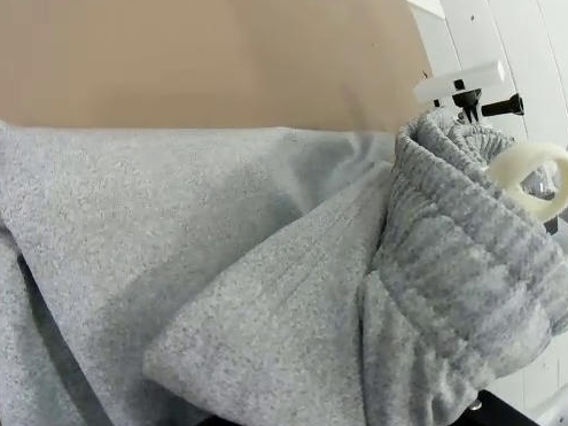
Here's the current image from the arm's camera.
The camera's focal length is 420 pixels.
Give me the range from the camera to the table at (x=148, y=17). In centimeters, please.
It's roughly 17.3 centimeters from the lens.
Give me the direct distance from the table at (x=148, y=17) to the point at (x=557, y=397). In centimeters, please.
It comes to 86.3 centimeters.
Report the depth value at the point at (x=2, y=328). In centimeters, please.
That's 10.3 centimeters.
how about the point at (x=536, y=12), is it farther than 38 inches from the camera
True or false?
true
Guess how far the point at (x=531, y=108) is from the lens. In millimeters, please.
Close to 1386 millimeters.
